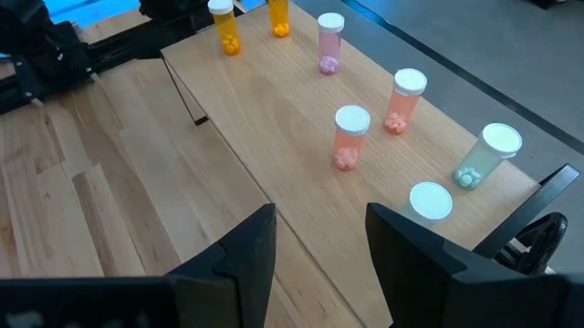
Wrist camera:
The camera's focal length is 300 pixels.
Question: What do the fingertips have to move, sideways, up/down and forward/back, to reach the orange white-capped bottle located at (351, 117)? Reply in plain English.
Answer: The orange white-capped bottle located at (351, 117) is 3.0 centimetres to the right, 0.9 centimetres up and 12.8 centimetres forward.

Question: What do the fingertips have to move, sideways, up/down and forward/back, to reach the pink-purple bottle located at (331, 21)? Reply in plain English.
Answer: The pink-purple bottle located at (331, 21) is 2.3 centimetres to the right, 8.6 centimetres up and 22.8 centimetres forward.

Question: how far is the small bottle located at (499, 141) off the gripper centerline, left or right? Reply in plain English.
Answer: From here, 13.2 centimetres to the right.

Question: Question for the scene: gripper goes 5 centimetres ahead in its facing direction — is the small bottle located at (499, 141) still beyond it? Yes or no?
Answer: Yes.

